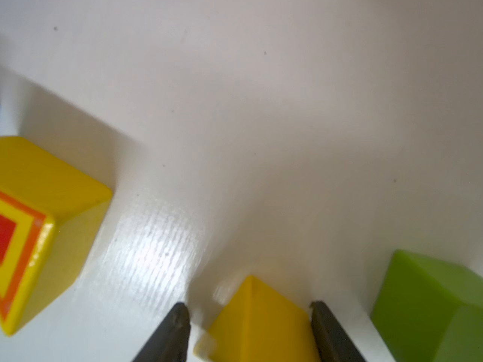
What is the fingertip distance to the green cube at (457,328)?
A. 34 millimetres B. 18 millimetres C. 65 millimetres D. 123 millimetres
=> C. 65 millimetres
